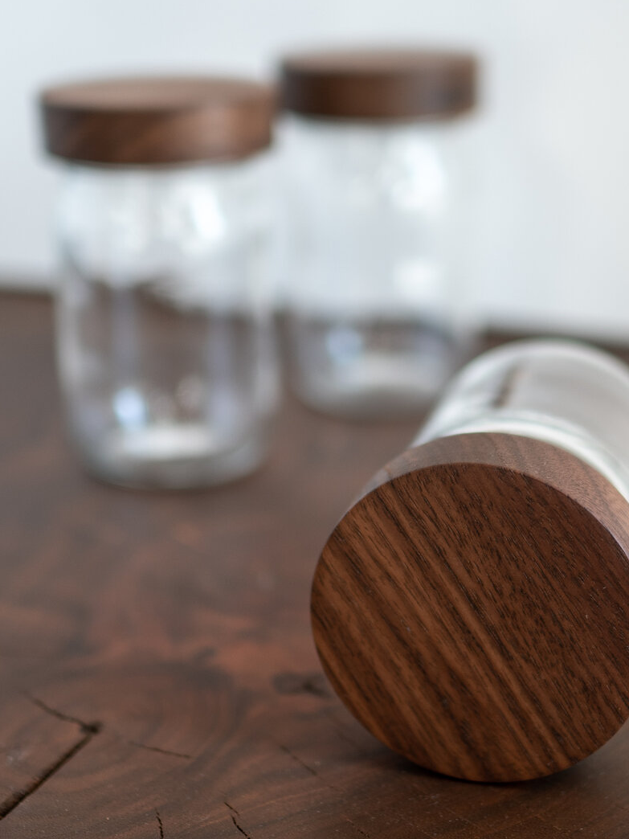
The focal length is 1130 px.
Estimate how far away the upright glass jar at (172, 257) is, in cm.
69.3
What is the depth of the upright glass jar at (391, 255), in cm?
81.6
